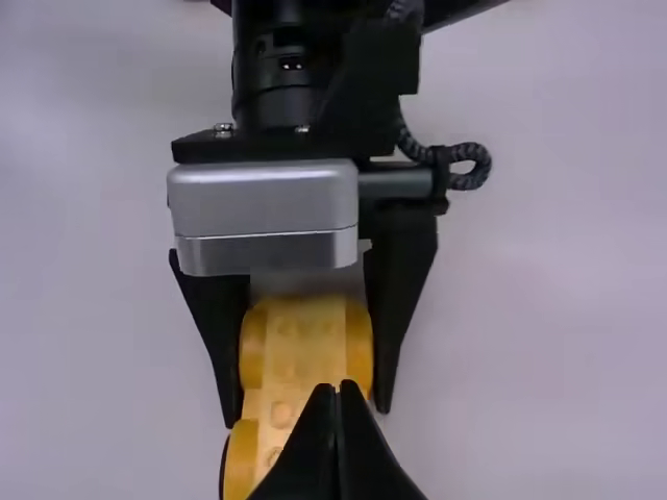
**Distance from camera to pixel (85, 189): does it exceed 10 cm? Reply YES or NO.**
YES

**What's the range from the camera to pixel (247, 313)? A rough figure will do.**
17 cm

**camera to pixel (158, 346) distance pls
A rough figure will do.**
20 cm

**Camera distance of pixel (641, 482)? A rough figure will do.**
18 cm

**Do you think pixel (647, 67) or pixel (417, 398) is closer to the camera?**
pixel (417, 398)

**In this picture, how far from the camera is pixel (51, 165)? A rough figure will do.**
26 cm

